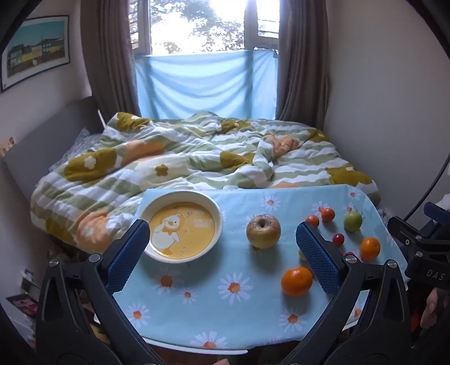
<question>Which of the duck bowl at pixel column 181, row 226 and the daisy-print table at pixel column 197, row 314 is the camera farther from?</question>
<answer>The duck bowl.</answer>
<question>I want the one farther from the camera, the blemished apple at pixel column 263, row 231 or the orange at pixel column 297, row 281.</question>
<answer>The blemished apple.</answer>
<question>What would you say the width of the blemished apple at pixel column 263, row 231 is in centimetres?</question>
<answer>7.0 cm.</answer>
